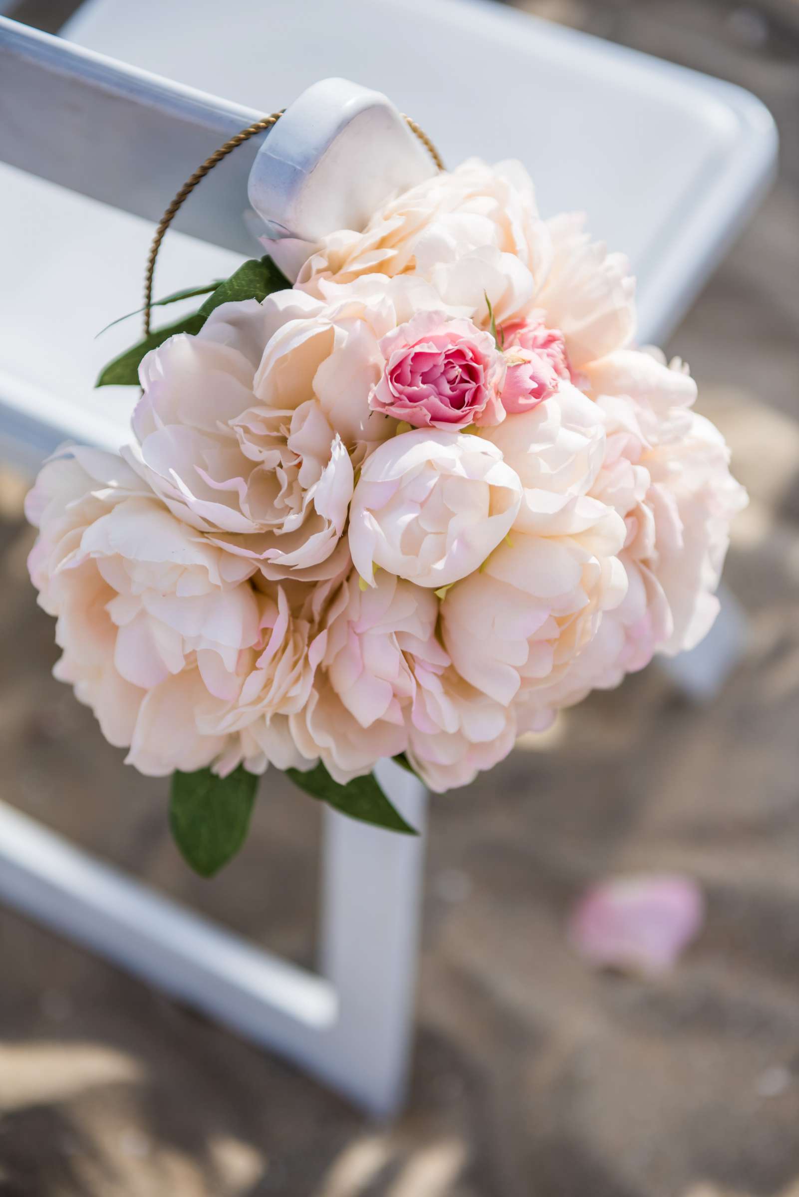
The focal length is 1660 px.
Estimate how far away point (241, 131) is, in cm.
66.2
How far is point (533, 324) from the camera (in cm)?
63.8
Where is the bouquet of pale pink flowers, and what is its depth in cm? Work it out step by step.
Position in the image: (382, 510)
Opposite edges: (85, 701), (656, 352)
Span in pixels = √((656 − 85)² + (701 − 352)²) = 669 px
Actual span ≈ 24.7 cm
Depth = focal length × actual span ÷ span in pixels = 1660 × 24.7 ÷ 669 = 61.3 cm
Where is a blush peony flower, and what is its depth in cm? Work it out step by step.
Position in the image: (657, 522)
Opposite edges: (635, 669), (674, 364)
Span in pixels = √((674 − 635)² + (669 − 364)²) = 307 px
Actual span ≈ 12.0 cm
Depth = focal length × actual span ÷ span in pixels = 1660 × 12.0 ÷ 307 = 64.9 cm
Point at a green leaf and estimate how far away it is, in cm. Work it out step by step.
Position in the image: (226, 291)
Opposite edges: (95, 384), (274, 265)
Span in pixels = √((274 − 95)² + (384 − 265)²) = 215 px
Actual span ≈ 8.6 cm
Depth = focal length × actual span ÷ span in pixels = 1660 × 8.6 ÷ 215 = 66.4 cm
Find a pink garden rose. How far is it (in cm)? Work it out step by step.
Position in the image: (440, 374)
Opposite edges: (386, 365), (500, 383)
Span in pixels = √((500 − 386)² + (383 − 365)²) = 115 px
Actual span ≈ 4.1 cm
Depth = focal length × actual span ÷ span in pixels = 1660 × 4.1 ÷ 115 = 59.2 cm
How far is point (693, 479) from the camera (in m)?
0.654
